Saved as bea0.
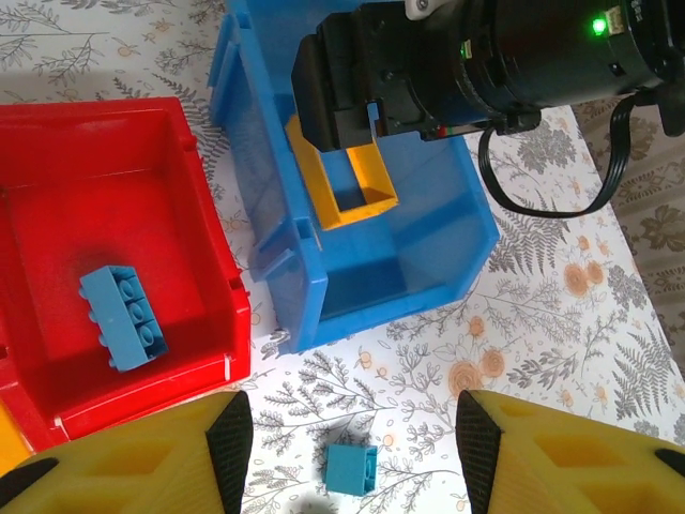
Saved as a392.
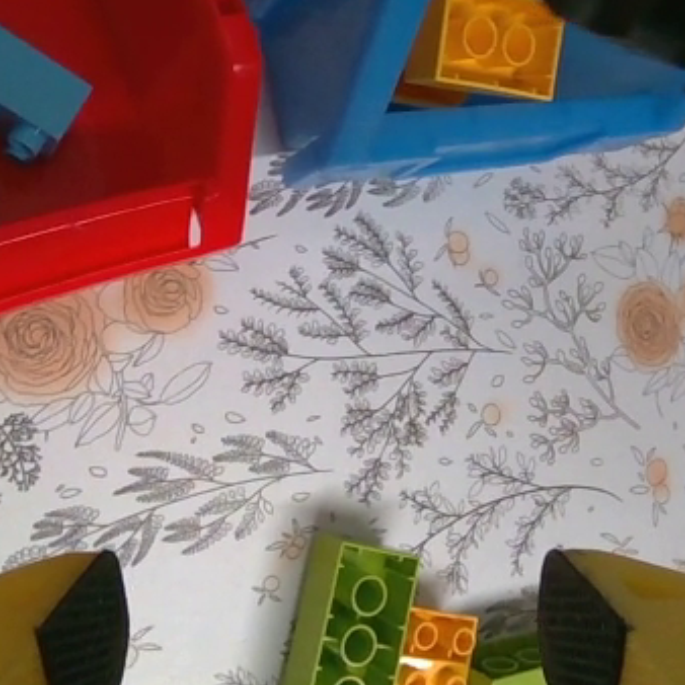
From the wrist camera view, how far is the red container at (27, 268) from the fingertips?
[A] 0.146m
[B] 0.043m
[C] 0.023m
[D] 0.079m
A
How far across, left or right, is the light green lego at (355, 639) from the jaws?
Right 0.011m.
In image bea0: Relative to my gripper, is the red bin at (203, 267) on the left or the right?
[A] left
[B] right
A
